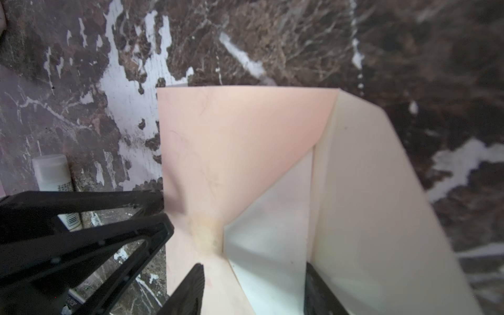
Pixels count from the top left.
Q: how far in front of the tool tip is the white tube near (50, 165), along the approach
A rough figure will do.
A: About 106 mm
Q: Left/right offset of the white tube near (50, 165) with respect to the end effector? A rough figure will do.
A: Left by 213 mm
